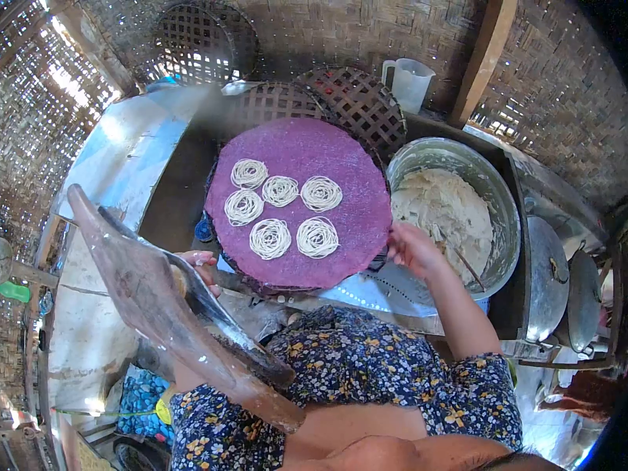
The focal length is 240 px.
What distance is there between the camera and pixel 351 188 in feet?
1.54

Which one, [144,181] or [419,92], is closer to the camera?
[144,181]

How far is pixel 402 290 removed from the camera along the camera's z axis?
606 mm

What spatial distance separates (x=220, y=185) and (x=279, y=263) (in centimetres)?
21.8

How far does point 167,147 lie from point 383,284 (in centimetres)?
66.2

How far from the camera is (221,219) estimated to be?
45.7cm

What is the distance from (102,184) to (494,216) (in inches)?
45.69

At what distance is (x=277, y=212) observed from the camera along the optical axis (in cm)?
46.1

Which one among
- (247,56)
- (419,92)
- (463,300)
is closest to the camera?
(463,300)

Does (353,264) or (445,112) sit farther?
(445,112)

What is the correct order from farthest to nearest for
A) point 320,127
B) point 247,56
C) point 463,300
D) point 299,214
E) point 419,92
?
point 247,56
point 419,92
point 320,127
point 299,214
point 463,300

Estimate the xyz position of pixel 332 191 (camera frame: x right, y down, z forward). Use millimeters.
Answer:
(37, -86, 466)

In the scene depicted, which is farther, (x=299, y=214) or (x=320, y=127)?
(x=320, y=127)

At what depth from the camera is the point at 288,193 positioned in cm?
47.1

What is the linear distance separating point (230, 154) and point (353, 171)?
276 mm

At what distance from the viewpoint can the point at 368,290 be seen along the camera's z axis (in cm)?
60.9

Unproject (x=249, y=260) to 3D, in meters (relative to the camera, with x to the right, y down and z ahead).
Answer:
(-0.116, 0.046, 0.425)

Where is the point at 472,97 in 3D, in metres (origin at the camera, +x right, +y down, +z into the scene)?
(0.471, -0.392, 0.496)

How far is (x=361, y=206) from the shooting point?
455 millimetres

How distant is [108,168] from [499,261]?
1141mm

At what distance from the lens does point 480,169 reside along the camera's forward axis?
57.1cm

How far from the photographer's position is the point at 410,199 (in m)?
0.67

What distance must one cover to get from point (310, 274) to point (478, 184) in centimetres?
58.9
